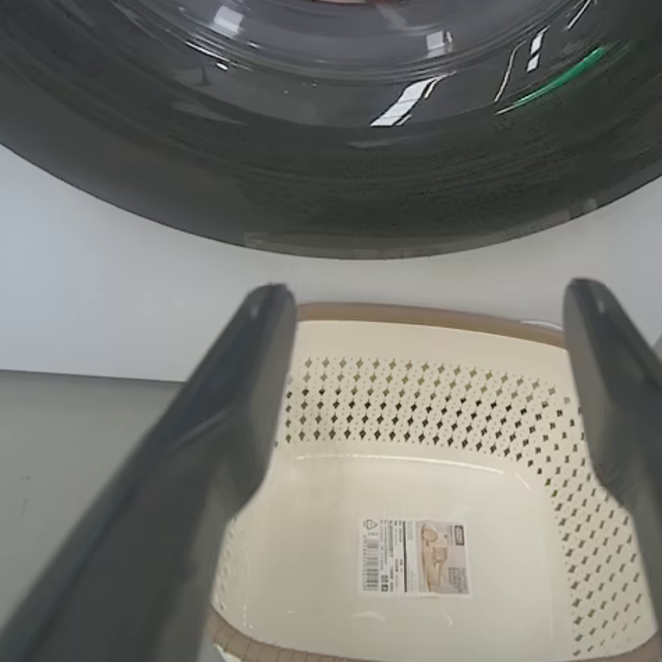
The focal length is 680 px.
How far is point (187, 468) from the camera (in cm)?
7.3
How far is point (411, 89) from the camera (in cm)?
37.2
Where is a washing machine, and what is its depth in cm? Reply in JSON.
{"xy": [344, 0], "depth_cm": 42.6}
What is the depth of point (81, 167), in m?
0.358
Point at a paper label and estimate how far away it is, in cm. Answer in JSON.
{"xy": [411, 551], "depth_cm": 52.3}
